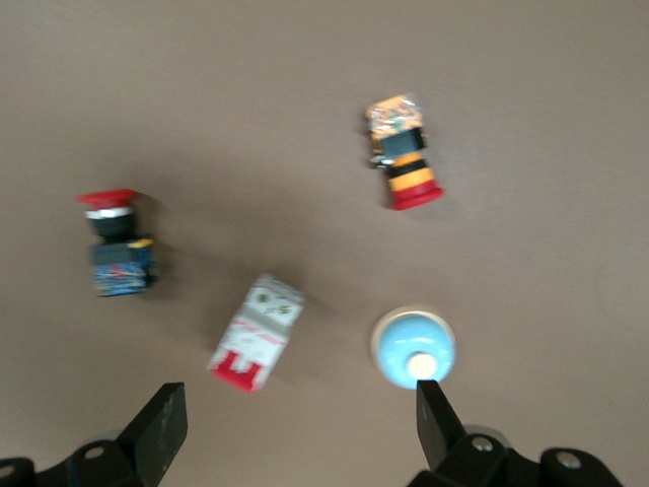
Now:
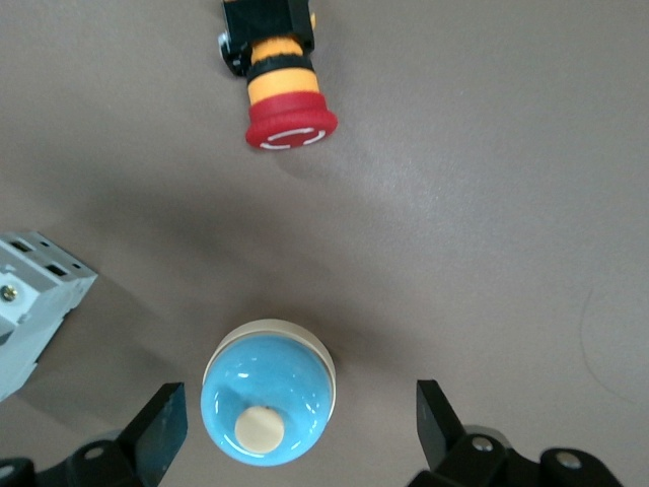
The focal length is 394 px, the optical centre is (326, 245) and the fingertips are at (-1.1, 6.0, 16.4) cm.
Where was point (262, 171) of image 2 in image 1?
[399, 222]
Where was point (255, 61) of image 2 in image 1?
[395, 167]
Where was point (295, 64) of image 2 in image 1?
[420, 166]
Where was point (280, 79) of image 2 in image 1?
[412, 177]
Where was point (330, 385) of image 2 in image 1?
[449, 338]
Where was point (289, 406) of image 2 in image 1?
[434, 351]
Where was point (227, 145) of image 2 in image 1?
[377, 209]
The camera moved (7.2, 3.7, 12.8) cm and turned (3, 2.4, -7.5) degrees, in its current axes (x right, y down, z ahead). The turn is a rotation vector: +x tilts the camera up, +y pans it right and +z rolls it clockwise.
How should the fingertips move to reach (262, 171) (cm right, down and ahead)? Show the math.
Same point in image 1: (399, 222)
Lens distortion: small
Corrected for the turn = (399, 222) rotated by (-3, -2.4, 7.5) degrees = (383, 251)
Disparity in x = 383 − 262 = 121 px
Pixels from centre = 383 − 326 = 57 px
Depth = (focal length × move right − pixels from centre × move ahead) / disparity = (394 × 7.2 − 57 × 12.8) / 121 = (2836.8 − 729.6) / 121 = 2107.2 / 121 = 17.4 cm
Right of the camera = (x − centre x) × depth / focal length = (262 − 326) × 17.4 / 394 = -2.8 cm
Down from the camera = (y − centre y) × depth / focal length = (171 − 245) × 17.4 / 394 = -3.3 cm
From the fingertips = (right, down, depth) − fingertips = (-2.8, -3.3, 17.4) − (-1.1, 6.0, 16.4) = (-1.7, -9.3, 1.0) cm
Between the fingers? no
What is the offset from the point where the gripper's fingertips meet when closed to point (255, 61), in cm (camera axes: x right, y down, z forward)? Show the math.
Same point in image 1: (395, 167)
Lens distortion: small
Corrected for the turn = (395, 167) rotated by (-3, -2.4, 7.5) degrees = (386, 197)
Disparity in y = 197 − 61 = 136 px
Pixels from centre = 197 − 245 = -48 px
Depth = (focal length × move down − pixels from centre × move ahead) / disparity = (394 × 3.7 − (-48) × 12.8) / 136 = (1457.8 − (-614.4)) / 136 = 2072.2 / 136 = 15.2 cm
Right of the camera = (x − centre x) × depth / focal length = (255 − 326) × 15.2 / 394 = -2.7 cm
Down from the camera = (y − centre y) × depth / focal length = (61 − 245) × 15.2 / 394 = -7.1 cm
From the fingertips = (right, down, depth) − fingertips = (-2.7, -7.1, 15.2) − (-1.1, 6.0, 16.4) = (-1.6, -13.1, -1.2) cm
Between the fingers? no
